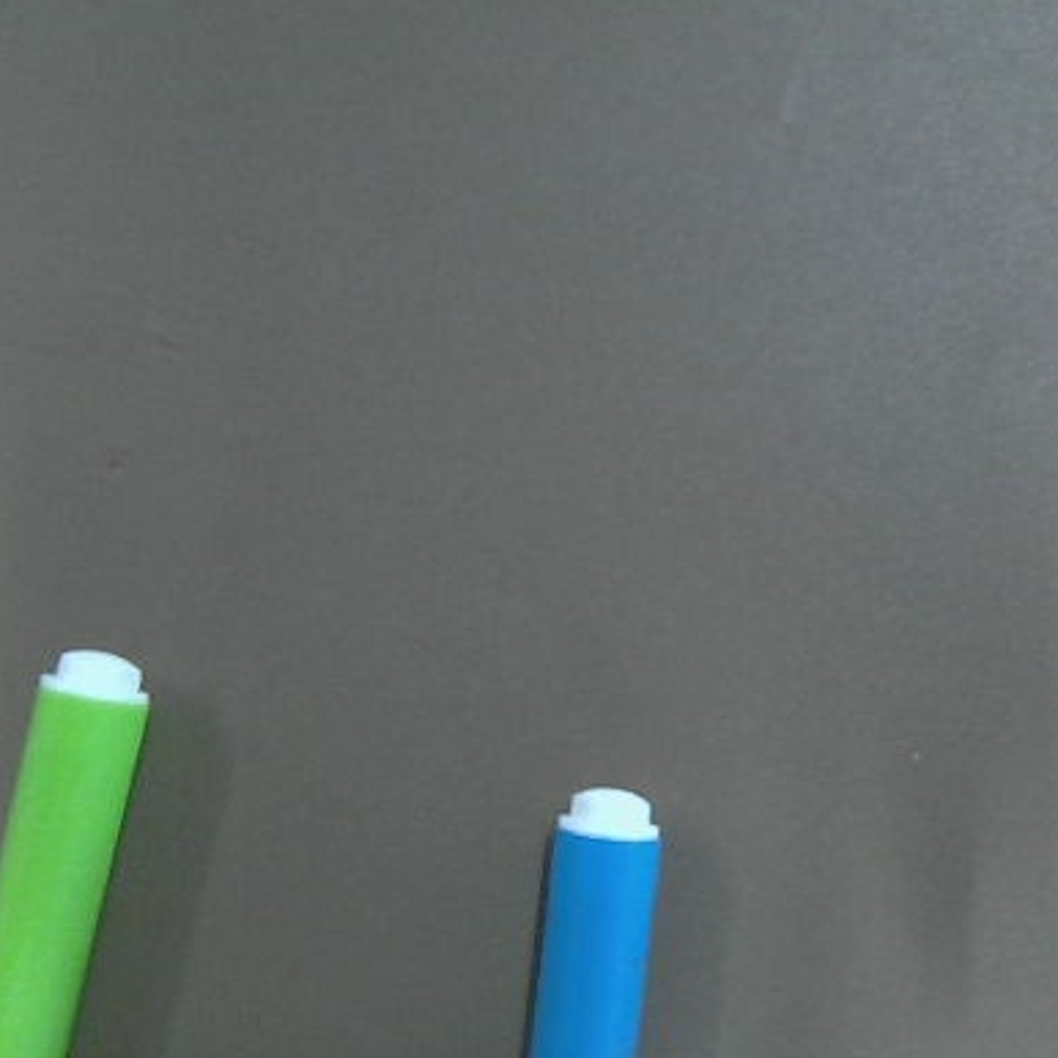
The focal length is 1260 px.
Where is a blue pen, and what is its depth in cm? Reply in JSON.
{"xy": [607, 840], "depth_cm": 17.9}
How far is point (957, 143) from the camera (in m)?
0.192
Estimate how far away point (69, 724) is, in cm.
17.5
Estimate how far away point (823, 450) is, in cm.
18.7
